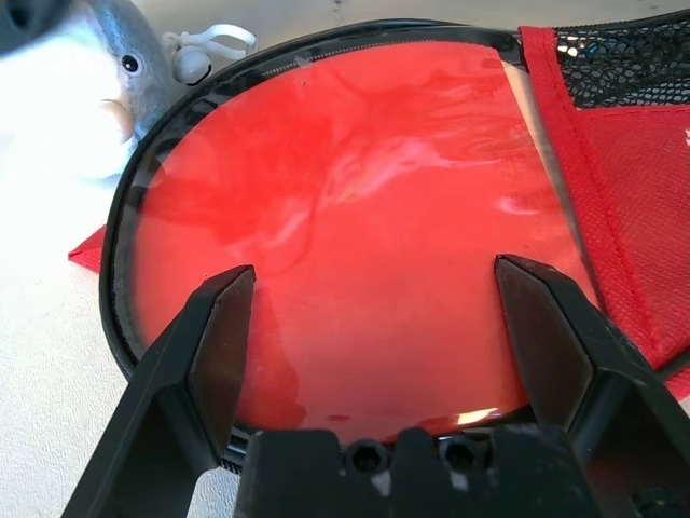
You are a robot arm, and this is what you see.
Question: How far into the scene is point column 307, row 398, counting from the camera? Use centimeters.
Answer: 12.7 cm

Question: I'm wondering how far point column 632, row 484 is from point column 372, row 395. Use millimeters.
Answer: 66 mm

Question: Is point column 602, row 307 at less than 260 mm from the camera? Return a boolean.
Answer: true

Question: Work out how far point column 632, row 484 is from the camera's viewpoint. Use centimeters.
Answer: 7.1 cm

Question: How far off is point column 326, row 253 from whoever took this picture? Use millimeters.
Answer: 149 mm

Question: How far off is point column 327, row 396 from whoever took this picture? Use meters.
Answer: 0.127 m

